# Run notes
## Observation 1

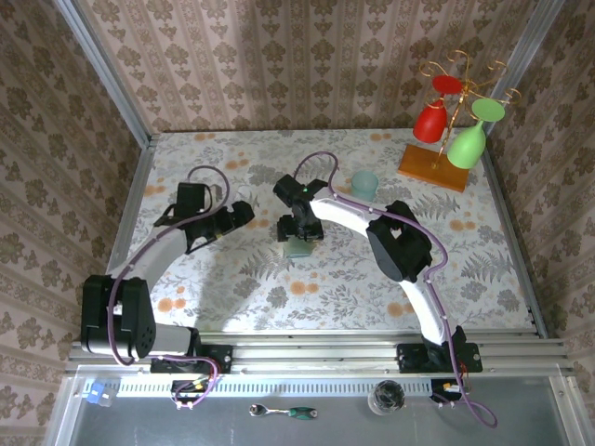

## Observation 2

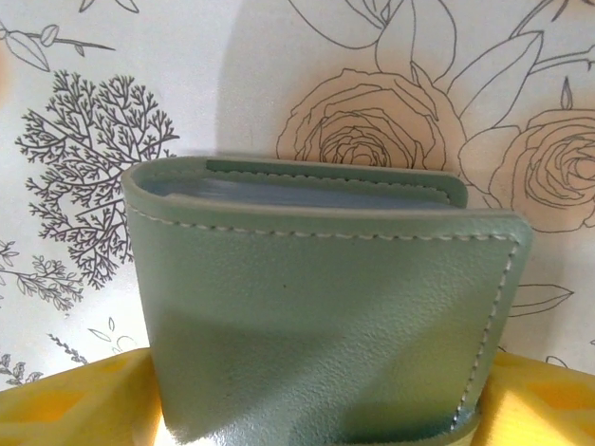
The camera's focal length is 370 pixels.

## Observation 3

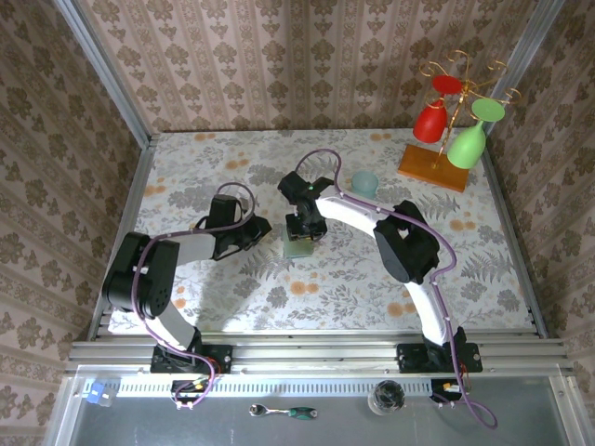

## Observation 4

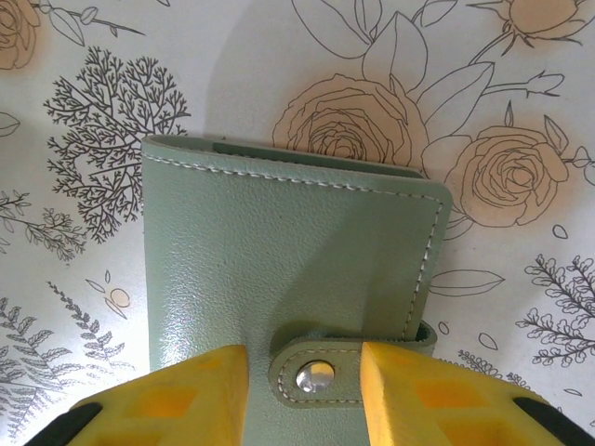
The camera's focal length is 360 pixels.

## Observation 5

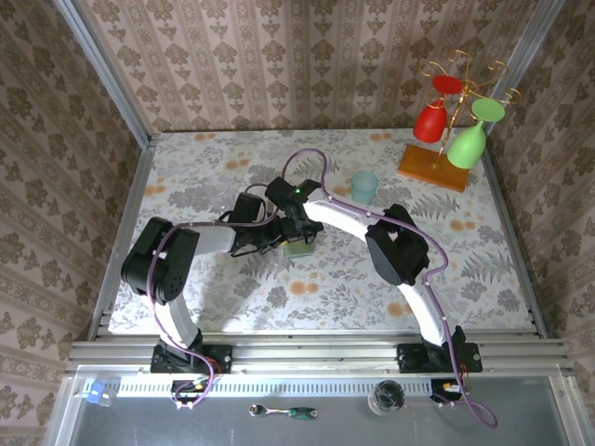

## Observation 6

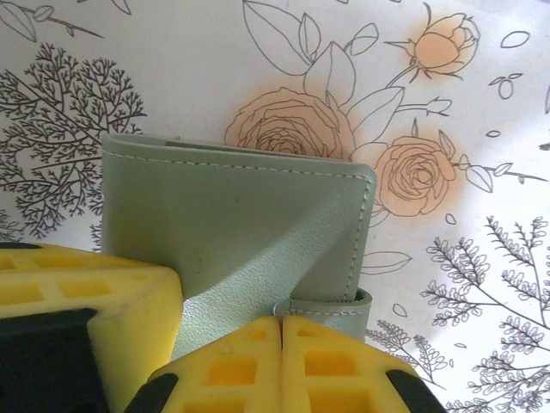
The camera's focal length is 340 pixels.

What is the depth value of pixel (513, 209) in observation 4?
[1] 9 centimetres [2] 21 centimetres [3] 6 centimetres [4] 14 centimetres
1
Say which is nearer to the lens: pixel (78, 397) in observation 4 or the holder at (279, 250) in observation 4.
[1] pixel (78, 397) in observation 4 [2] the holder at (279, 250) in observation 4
2
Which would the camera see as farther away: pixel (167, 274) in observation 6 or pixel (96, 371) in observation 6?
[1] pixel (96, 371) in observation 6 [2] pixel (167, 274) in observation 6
2
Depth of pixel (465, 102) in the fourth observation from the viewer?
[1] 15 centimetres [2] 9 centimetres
2
